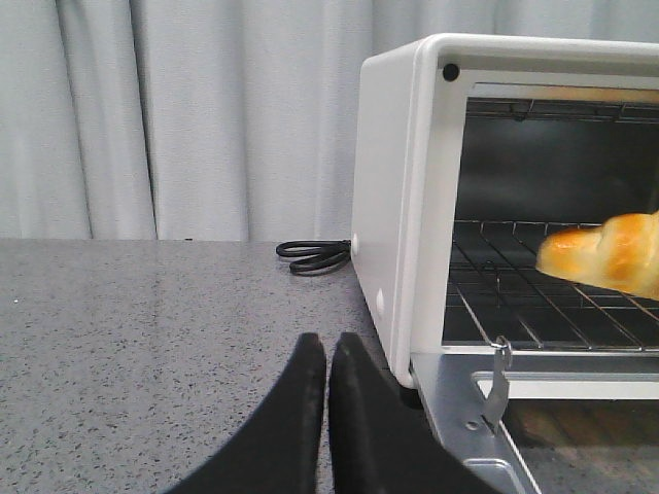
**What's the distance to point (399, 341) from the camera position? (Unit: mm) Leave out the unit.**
277

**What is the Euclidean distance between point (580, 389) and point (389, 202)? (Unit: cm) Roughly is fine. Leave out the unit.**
14

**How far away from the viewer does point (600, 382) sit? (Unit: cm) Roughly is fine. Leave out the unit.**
27

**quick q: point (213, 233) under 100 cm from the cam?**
yes

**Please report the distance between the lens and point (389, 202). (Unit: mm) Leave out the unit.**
294

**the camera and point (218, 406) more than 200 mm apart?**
yes

